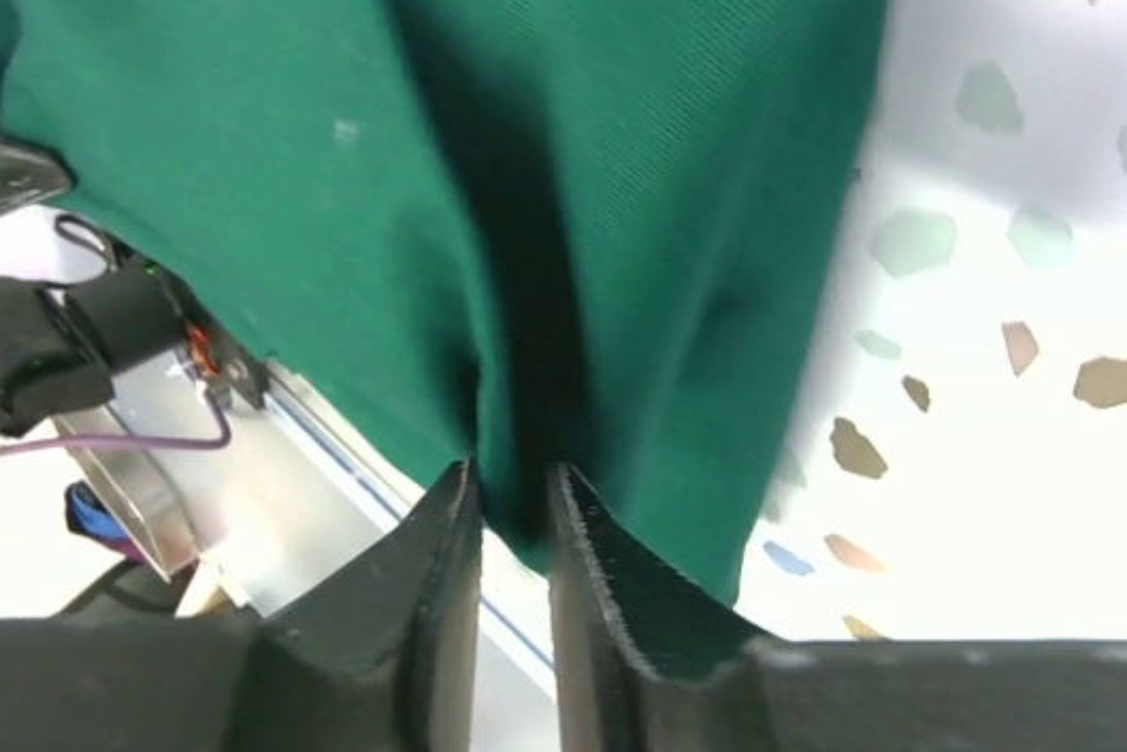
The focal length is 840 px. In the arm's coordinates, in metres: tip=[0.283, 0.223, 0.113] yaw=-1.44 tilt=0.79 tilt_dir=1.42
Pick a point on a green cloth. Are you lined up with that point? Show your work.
Green cloth: pixel (491, 131)
Spot straight below the gripper: (577, 430)
Gap right in the picture: about -0.034 m
Gap up in the picture: about 0.046 m
Picture right, in the arm's axes = (cos(yaw), sin(yaw)) = (cos(-1.44), sin(-1.44)) = (0.130, -0.991)
Picture up, in the arm's axes = (-sin(yaw), cos(yaw)) = (0.991, 0.130)
Move = gap right * picture right + gap up * picture up = -0.034 * (0.130, -0.991) + 0.046 * (0.991, 0.130) = (0.041, 0.040) m
Target = tip + move = (0.283, 0.223) + (0.041, 0.040) = (0.324, 0.263) m
Length of the move = sqrt(0.041^2 + 0.040^2) = 0.057 m
Lined up (within 0.02 m)? 0.057 >= 0.02, so no
